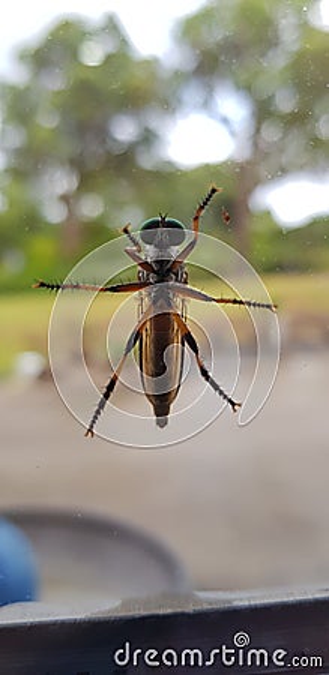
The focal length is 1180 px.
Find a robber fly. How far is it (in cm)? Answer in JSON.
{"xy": [161, 312], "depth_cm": 13.5}
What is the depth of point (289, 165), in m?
0.15
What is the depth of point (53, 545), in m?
0.15
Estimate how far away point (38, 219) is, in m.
0.15
